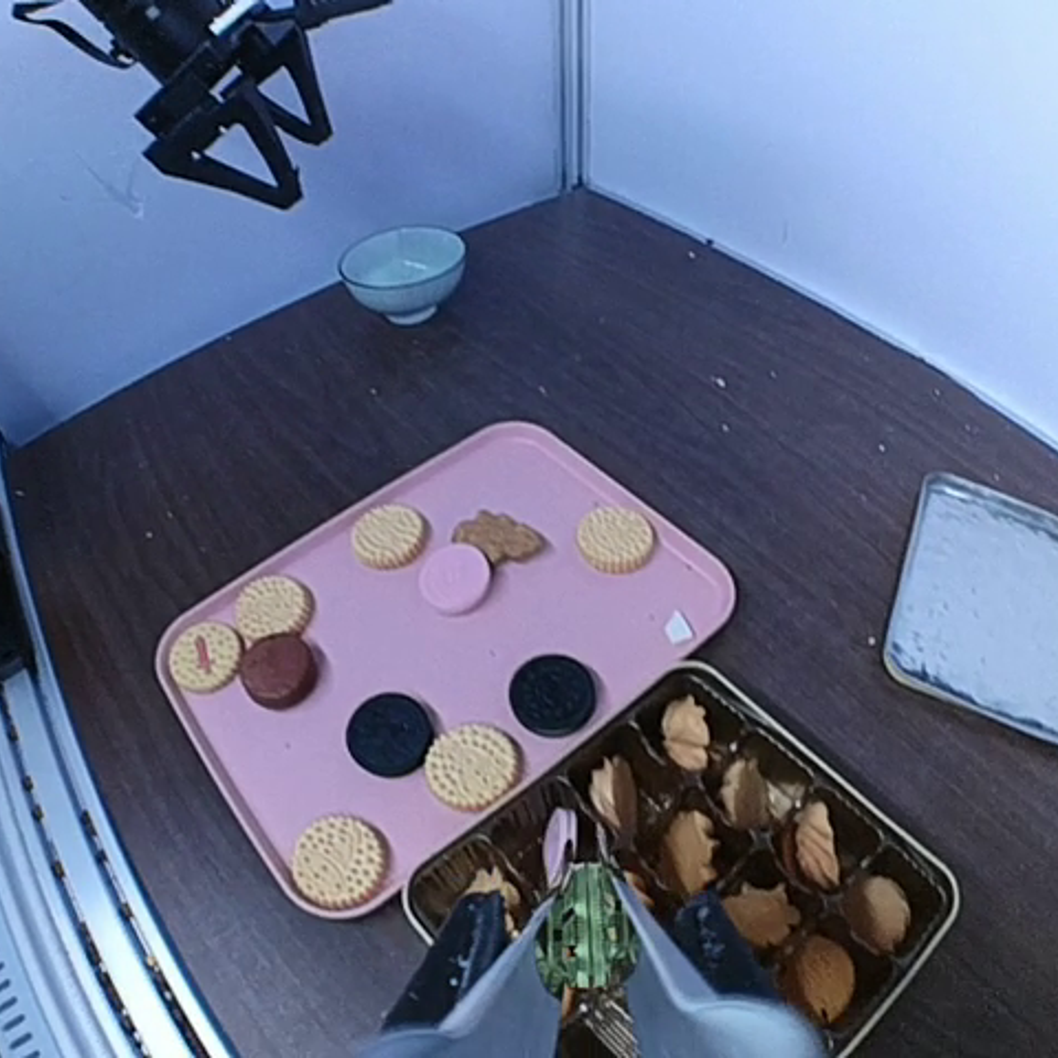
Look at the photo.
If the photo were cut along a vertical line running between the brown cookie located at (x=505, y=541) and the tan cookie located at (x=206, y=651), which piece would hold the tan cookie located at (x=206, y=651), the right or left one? left
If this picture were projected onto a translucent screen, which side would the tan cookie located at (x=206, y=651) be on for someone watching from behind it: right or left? right
